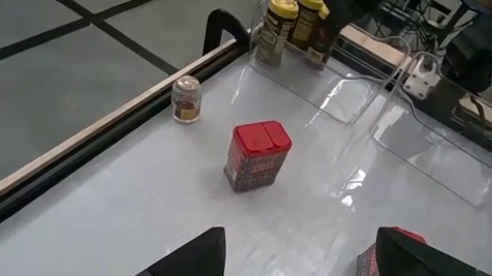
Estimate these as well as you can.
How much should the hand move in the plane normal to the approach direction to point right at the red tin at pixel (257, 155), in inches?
It's 1.2 inches left and 1.8 inches down in the gripper's frame.

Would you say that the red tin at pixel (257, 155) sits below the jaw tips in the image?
No.

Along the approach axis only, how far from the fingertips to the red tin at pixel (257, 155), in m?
About 0.283 metres.

